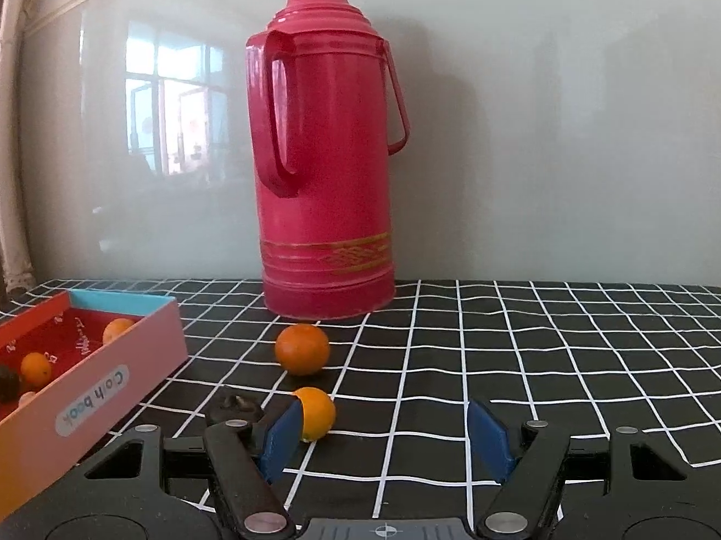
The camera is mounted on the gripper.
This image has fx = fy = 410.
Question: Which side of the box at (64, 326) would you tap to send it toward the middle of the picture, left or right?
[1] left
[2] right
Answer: [1]

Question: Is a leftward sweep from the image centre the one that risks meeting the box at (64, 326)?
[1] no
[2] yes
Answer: [2]

